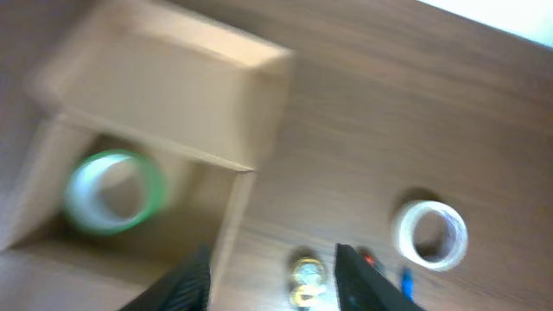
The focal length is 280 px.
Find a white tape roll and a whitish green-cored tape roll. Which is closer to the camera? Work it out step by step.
White tape roll: at (452, 250), depth: about 39.1 cm
Whitish green-cored tape roll: at (95, 219), depth: about 31.9 cm
Comparison: 31.9 < 39.1
Closer to the camera: whitish green-cored tape roll
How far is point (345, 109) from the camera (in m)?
0.407
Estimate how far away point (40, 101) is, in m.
0.349
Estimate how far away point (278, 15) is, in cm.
40.4
